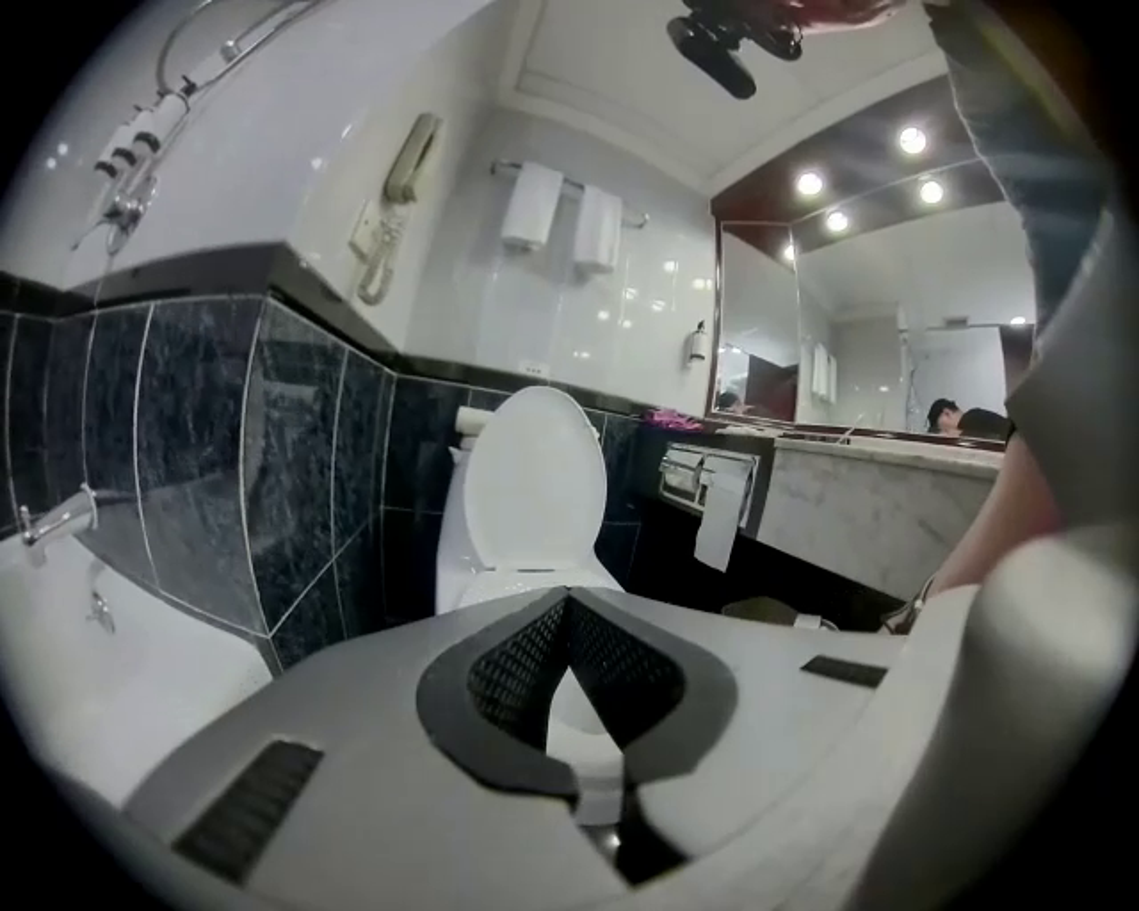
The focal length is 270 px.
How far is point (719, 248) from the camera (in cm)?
102.0
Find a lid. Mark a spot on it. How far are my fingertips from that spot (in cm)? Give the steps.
Where the fingertips would meet: at (585, 576), depth ~ 11.0 cm
Lid: at (536, 470), depth ~ 64.7 cm
Ahead = object depth - fingertip depth = 64.7 - 11.0 = 53.7 cm
Right of the fingertips ~ -8.2 cm
Down from the fingertips ~ -1.1 cm
Straight-line distance = sqrt(ahead**2 + right**2 + down**2) = sqrt(53.7**2 + (-8.2)**2 + (-1.1)**2) = 54.3 cm
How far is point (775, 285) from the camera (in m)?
1.008
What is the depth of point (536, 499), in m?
0.639
